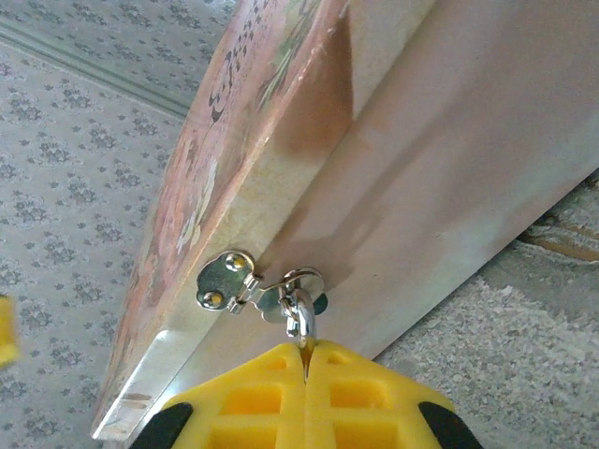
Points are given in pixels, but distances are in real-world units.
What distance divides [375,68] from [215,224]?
0.157ft

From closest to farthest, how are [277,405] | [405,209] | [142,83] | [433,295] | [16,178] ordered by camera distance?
1. [277,405]
2. [405,209]
3. [433,295]
4. [16,178]
5. [142,83]

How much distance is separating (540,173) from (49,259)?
2.489ft

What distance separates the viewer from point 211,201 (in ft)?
0.308

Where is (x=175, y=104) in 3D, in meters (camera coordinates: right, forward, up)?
(-0.268, 0.779, 0.258)

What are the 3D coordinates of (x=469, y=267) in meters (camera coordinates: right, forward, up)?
(0.054, 0.116, -0.013)

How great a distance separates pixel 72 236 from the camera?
67.0 centimetres

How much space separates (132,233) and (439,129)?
29.23 inches

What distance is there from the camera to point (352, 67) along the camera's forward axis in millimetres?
67

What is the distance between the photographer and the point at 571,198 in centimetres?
10.7

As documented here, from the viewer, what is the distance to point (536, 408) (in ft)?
0.322

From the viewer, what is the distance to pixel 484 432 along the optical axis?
0.352 ft

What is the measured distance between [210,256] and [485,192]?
0.236 feet

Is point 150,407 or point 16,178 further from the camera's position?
point 16,178

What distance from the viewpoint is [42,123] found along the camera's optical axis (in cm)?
66.6

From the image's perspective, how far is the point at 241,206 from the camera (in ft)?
0.271

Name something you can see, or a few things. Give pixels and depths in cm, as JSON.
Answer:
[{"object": "key", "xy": [301, 319], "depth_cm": 9.0}, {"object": "silver hasp", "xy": [226, 278], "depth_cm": 9.2}, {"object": "small teal padlock", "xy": [321, 302], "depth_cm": 10.7}]

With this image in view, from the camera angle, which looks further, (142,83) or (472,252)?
(142,83)
